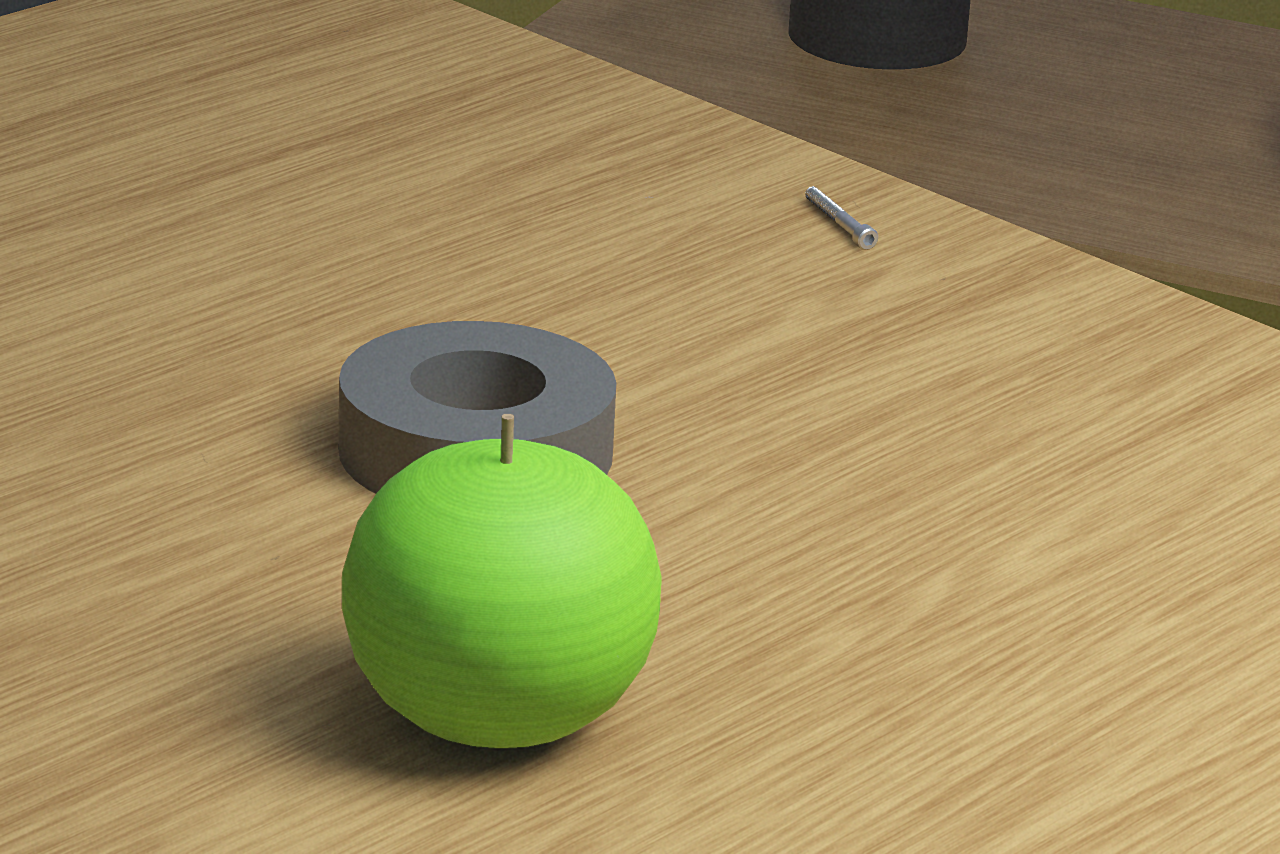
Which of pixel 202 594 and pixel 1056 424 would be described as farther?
pixel 1056 424

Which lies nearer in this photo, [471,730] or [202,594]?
[471,730]

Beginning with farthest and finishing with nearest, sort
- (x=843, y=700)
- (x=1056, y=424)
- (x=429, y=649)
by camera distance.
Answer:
1. (x=1056, y=424)
2. (x=843, y=700)
3. (x=429, y=649)

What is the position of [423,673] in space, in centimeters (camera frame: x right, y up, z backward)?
(-4.3, -4.9, -78.0)

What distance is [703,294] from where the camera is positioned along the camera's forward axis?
1014 millimetres

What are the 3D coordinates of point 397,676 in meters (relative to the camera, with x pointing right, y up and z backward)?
(-0.049, -0.050, -0.786)

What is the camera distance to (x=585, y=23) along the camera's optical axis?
189.8 centimetres

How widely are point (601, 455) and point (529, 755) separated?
0.124m

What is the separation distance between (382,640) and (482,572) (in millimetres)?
27

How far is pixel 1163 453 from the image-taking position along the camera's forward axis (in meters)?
0.945

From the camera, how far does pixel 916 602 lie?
2.863 ft

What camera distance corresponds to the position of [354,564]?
31.19 inches

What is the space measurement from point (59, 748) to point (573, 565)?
4.51 inches

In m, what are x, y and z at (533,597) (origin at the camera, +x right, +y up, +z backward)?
(-0.021, -0.034, -0.774)

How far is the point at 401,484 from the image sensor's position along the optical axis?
0.793 metres

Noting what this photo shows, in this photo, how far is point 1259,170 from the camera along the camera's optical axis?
1772mm

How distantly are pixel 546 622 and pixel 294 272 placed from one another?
26.2cm

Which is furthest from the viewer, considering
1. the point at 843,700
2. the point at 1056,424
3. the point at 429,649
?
the point at 1056,424

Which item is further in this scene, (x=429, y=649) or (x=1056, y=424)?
(x=1056, y=424)

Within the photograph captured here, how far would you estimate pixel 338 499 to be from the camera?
2.964 ft

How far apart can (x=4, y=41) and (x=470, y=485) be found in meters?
0.415

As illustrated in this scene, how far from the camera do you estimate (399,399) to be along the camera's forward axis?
2.981ft

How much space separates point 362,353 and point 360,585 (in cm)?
14.9
